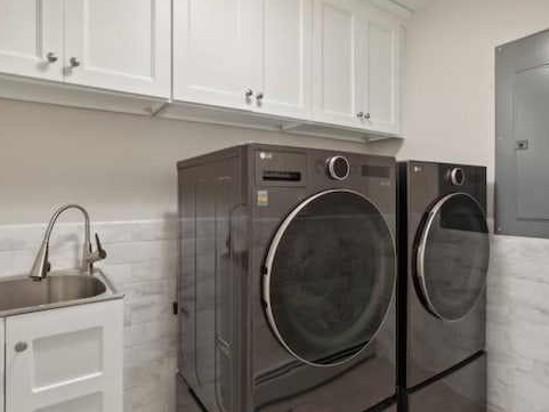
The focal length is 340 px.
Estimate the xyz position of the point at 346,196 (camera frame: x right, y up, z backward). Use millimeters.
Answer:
(275, 34, -1307)

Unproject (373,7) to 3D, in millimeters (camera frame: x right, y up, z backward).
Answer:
(642, 1282, -2222)

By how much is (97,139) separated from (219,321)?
3.57ft

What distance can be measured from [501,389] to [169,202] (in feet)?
7.10

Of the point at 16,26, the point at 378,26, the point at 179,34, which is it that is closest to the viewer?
the point at 16,26

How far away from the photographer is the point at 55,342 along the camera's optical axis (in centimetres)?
117

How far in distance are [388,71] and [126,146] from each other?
68.6 inches

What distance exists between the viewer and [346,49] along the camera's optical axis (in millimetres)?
2081

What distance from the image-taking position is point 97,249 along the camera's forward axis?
1.61m

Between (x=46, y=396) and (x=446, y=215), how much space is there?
5.84ft

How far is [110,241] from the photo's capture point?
5.60ft

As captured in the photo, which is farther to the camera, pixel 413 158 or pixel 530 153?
pixel 413 158

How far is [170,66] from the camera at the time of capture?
4.93ft

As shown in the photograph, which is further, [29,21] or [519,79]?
[519,79]

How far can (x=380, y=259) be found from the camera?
1421 mm

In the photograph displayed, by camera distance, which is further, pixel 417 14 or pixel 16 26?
pixel 417 14

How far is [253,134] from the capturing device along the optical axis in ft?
7.16

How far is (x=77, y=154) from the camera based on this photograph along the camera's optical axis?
1.66m

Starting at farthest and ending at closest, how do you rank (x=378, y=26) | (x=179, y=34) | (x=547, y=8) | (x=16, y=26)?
1. (x=378, y=26)
2. (x=547, y=8)
3. (x=179, y=34)
4. (x=16, y=26)

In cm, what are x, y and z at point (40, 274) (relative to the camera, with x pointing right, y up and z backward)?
(-94, -28, -139)

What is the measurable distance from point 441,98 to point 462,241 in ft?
3.41

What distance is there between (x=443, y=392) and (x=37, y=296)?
194 cm

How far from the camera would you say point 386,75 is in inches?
91.2
